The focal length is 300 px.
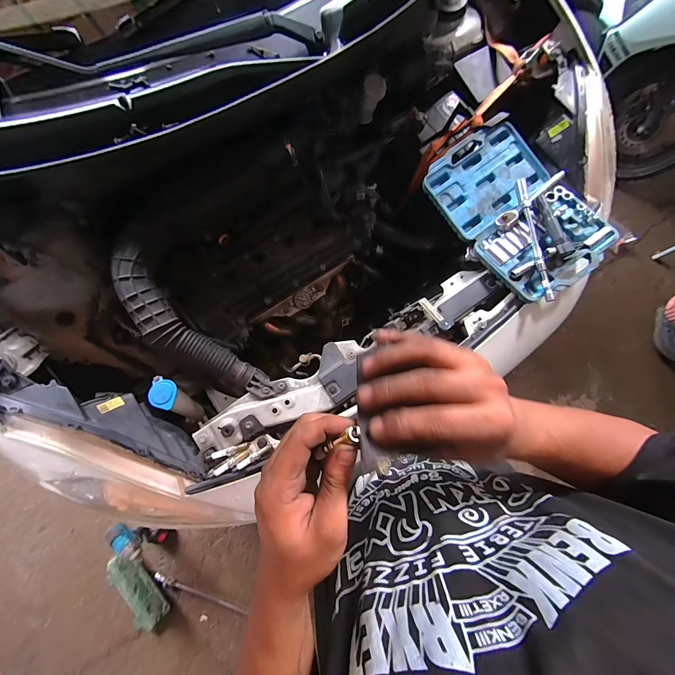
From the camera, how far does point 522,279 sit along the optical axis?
2.050 ft

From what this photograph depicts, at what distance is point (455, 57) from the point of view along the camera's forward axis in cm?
78.4

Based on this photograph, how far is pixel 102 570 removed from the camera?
1167 millimetres

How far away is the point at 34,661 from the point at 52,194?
162.3 centimetres

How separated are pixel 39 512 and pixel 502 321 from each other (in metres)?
1.76

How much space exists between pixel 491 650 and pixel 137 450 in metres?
0.55

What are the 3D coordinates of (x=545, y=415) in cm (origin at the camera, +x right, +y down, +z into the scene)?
(19.2, 7.2, 27.4)

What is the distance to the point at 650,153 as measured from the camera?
145.2 centimetres

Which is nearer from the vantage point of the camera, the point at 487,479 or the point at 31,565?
the point at 487,479

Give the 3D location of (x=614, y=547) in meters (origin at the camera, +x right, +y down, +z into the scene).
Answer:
(0.190, 0.144, 0.204)

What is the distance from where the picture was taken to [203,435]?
565mm

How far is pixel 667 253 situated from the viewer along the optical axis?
1540mm

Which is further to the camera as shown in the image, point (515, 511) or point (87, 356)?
point (87, 356)

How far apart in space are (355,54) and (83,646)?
2080mm

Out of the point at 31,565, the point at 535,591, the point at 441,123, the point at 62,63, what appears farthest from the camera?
the point at 31,565

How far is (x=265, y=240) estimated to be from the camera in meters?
0.69

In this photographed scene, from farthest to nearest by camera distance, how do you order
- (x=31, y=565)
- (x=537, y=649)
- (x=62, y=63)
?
(x=31, y=565) → (x=62, y=63) → (x=537, y=649)

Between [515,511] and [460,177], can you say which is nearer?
[515,511]

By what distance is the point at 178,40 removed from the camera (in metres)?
0.53

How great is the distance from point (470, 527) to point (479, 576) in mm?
52

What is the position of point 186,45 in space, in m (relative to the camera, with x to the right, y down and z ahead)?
(-0.271, -0.523, 0.533)

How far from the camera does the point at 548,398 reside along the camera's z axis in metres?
1.42

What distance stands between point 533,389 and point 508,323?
3.259 ft
